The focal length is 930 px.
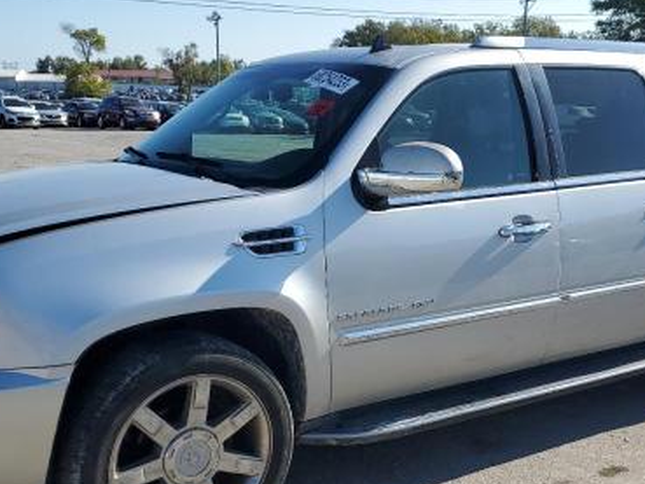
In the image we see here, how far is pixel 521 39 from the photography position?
439 centimetres

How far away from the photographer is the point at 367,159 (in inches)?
143

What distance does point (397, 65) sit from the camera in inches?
153

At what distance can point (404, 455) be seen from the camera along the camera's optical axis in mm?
4308

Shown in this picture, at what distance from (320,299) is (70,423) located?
38.9 inches

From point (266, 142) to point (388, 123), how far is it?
522mm

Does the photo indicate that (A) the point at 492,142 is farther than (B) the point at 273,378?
Yes

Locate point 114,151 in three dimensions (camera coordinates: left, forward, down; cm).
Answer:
(596, 2692, -259)

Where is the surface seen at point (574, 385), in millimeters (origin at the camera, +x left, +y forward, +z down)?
(-1156, 4205, 657)

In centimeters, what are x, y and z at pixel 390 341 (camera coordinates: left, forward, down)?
(-27, 362, 39)

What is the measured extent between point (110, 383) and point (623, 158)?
272 centimetres

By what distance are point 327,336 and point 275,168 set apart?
2.29 ft

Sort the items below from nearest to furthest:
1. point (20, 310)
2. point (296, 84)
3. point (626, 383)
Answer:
point (20, 310) → point (296, 84) → point (626, 383)

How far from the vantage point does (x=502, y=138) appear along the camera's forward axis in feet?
13.4

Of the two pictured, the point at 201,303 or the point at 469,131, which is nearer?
the point at 201,303

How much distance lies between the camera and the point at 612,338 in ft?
14.7

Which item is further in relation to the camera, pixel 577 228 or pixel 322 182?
pixel 577 228

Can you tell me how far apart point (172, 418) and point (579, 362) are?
2.13 meters

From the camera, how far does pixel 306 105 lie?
12.9 ft

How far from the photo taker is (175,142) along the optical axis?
4.32 meters

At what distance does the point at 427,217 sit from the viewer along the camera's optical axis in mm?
3695

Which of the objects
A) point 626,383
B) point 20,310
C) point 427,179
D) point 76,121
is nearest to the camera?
point 20,310

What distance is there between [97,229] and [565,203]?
2109 mm
